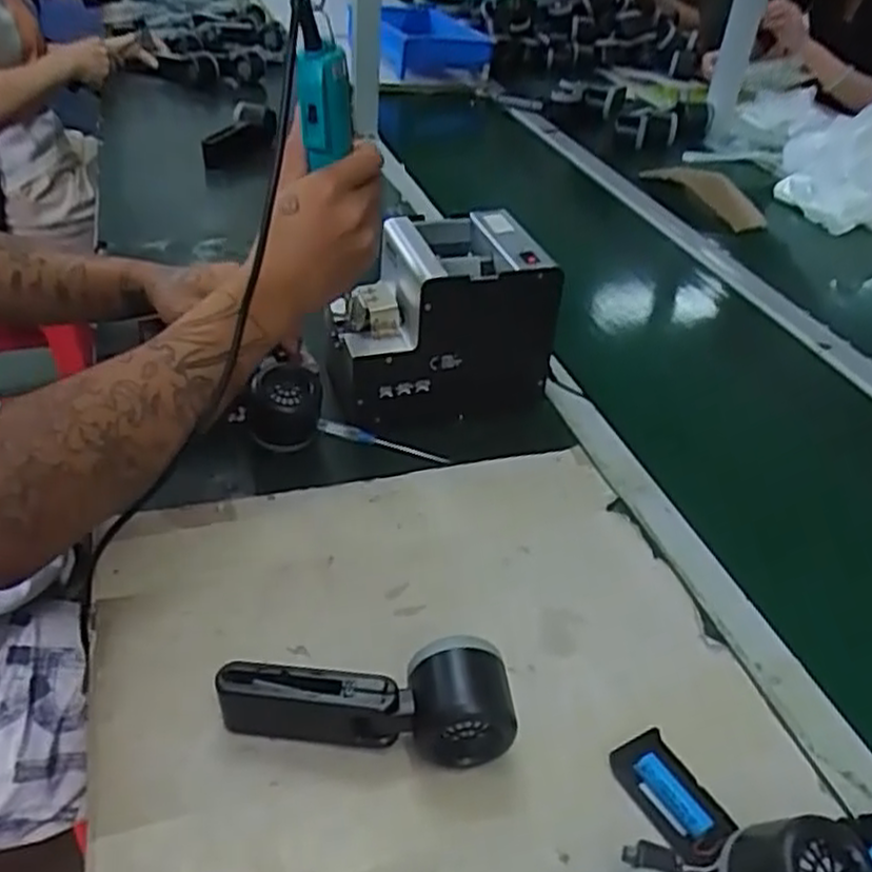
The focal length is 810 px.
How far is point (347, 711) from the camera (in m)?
0.441
